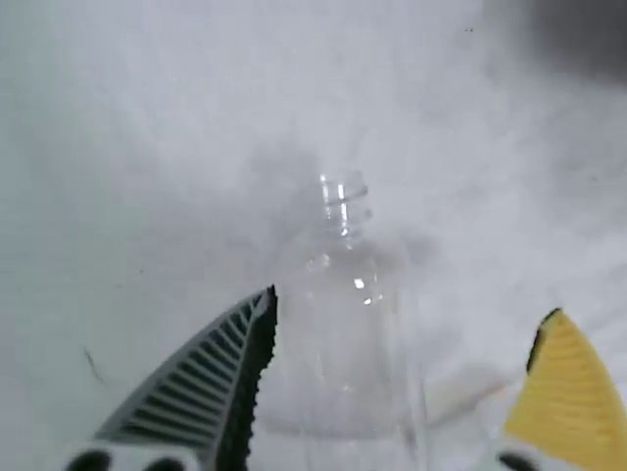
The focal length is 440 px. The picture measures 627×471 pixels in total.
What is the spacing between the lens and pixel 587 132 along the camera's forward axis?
0.13m

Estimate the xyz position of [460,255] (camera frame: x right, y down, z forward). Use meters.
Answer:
(0.048, 0.006, 0.145)

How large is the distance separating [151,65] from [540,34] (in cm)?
11.5

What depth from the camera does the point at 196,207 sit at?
150mm

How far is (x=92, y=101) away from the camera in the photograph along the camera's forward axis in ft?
0.47

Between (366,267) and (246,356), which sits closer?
(246,356)

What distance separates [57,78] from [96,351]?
99 millimetres

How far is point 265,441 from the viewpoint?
17.6cm

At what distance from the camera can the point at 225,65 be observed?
13.5 cm

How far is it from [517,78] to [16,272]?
0.601ft

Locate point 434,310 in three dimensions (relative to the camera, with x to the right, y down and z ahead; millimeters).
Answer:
(41, 25, 152)

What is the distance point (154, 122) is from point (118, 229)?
40mm

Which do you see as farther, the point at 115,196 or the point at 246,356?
the point at 115,196

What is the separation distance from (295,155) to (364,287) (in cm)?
5.0

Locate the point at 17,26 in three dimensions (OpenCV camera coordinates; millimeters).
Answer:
(-94, -66, 139)

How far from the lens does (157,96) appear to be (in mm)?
140

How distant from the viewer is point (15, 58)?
14.2 centimetres

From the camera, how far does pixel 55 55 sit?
14.0 centimetres

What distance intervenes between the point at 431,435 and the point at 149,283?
0.12 metres

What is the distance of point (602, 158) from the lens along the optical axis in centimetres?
13.2
